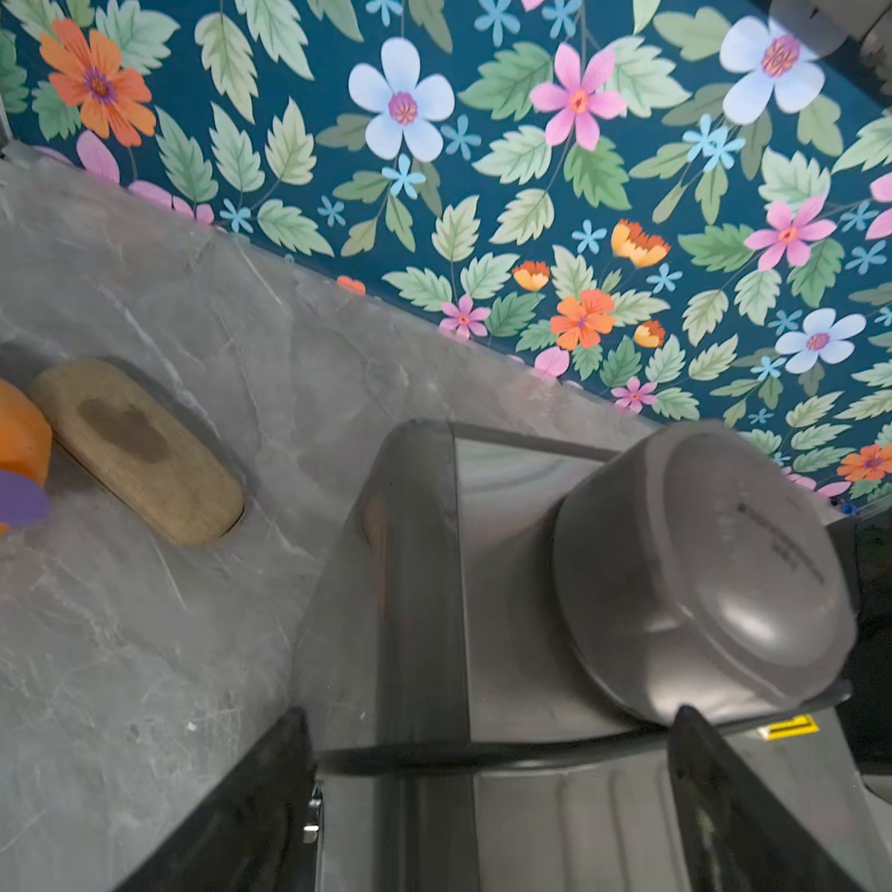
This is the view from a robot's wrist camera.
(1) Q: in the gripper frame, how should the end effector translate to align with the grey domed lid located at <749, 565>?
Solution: right: 58 mm, up: 13 mm
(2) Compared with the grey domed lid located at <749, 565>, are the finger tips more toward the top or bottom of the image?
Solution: bottom
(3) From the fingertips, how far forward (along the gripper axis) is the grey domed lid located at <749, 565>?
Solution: around 30 mm
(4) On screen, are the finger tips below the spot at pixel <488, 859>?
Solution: no
